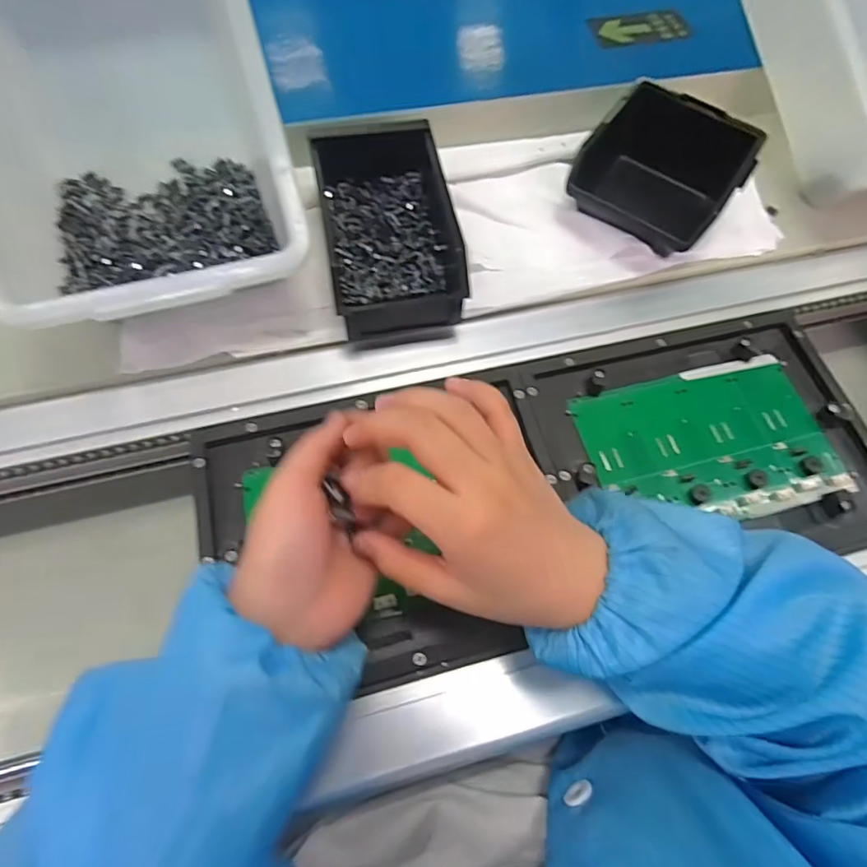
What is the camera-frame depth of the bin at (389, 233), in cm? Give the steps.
Edges: (377, 130), (409, 341)
Physical size parallel to the image plane: about 17.0 cm
Size in the image = sqrt((409 - 377)^2 + (341 - 130)^2) = 213 px
Focal length: about 510 px
Distance from the camera = focal length * physical size / size in the image = 510 * 17.0 / 213 = 40.7 cm
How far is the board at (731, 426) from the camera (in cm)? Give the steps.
Edges: (594, 476), (817, 421)
Physical size parallel to the image plane: about 17.4 cm
Size in the image = sqrt((817 - 594)^2 + (476 - 421)^2) = 230 px
Distance from the camera = focal length * physical size / size in the image = 510 * 17.4 / 230 = 38.6 cm
